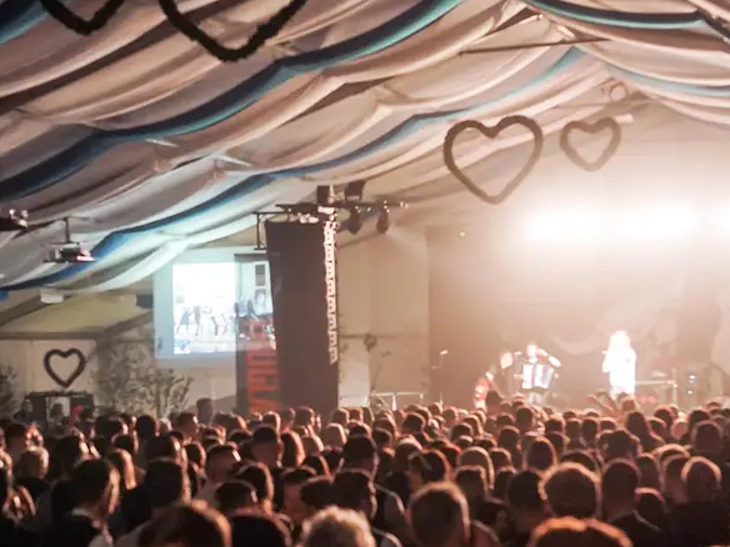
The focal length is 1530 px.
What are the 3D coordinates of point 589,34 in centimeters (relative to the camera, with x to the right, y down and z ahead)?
(221, -236, 1530)

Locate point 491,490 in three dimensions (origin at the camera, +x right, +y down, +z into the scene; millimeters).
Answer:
(610, 1045, 7360)

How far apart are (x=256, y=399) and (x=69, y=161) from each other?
16.5 feet

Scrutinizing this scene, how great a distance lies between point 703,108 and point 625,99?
1.73 m

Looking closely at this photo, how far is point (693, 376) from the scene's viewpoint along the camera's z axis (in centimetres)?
2204

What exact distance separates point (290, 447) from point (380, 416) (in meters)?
4.95

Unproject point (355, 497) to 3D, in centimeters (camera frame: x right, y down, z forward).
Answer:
(-4, 84, 569)

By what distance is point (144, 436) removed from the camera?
998cm

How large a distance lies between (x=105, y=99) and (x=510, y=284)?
37.3ft

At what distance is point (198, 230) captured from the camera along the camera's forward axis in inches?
874

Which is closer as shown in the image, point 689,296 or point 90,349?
point 689,296

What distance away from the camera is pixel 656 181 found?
915 inches

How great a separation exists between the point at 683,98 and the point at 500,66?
147 inches

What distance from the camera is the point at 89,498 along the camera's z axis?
222 inches

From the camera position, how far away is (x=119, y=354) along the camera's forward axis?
26.9 m

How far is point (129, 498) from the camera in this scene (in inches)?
247

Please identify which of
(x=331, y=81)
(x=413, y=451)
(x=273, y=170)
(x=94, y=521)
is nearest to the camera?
(x=94, y=521)

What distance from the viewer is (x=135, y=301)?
26380 millimetres

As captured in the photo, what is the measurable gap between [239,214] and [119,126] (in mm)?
6811

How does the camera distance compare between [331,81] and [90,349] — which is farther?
[90,349]

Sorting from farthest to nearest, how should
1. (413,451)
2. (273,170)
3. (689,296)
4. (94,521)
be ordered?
(689,296), (273,170), (413,451), (94,521)

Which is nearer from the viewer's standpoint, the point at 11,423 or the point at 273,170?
the point at 11,423

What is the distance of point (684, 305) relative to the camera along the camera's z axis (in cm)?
2271
